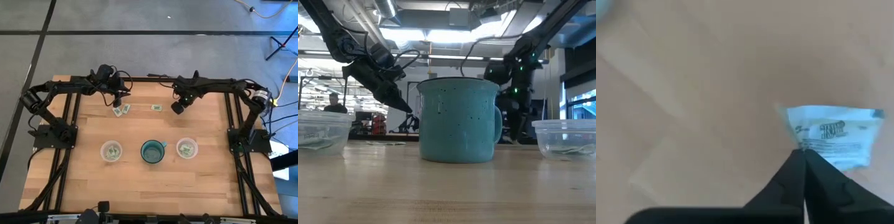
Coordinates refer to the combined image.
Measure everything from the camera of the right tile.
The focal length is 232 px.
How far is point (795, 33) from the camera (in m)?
0.112
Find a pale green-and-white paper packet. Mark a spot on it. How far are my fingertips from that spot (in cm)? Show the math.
Where the fingertips would meet: at (800, 168), depth ~ 10.9 cm
Pale green-and-white paper packet: at (840, 135), depth ~ 11.6 cm
Forward = object depth - fingertip depth = 11.6 - 10.9 = 0.7 cm
Right of the fingertips ~ 2.0 cm
Down from the fingertips ~ -1.5 cm
Straight-line distance = sqrt(forward**2 + right**2 + down**2) = sqrt(0.7**2 + 2.0**2 + (-1.5)**2) = 2.6 cm
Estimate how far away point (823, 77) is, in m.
0.116
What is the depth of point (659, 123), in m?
0.123
